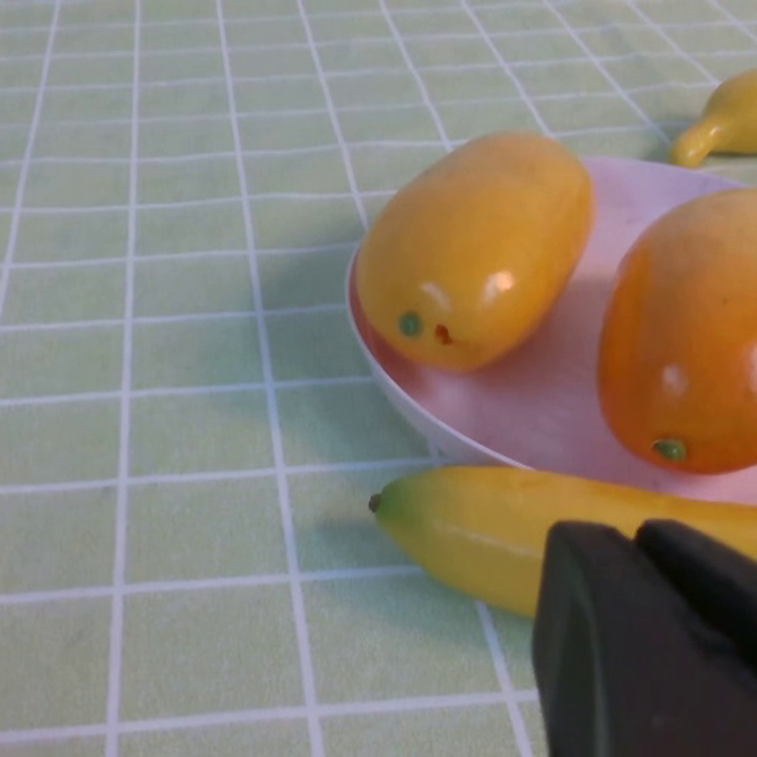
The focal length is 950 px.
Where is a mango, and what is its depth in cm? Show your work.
Pixel: (470, 253)
Opposite edges: (398, 191), (554, 301)
Size in pixels = √((554 − 398)² + (301 − 191)²) = 191 px
True size ≈ 5.8 cm
Distance from the camera = focal length × true size ÷ size in pixels = 950 × 5.8 ÷ 191 = 28.8 cm
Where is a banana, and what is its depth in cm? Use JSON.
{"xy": [470, 524], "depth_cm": 23.3}
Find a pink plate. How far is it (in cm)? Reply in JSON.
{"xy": [522, 410], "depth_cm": 29.9}
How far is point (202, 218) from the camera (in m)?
0.39
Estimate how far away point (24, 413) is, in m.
0.31
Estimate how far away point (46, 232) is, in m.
0.39
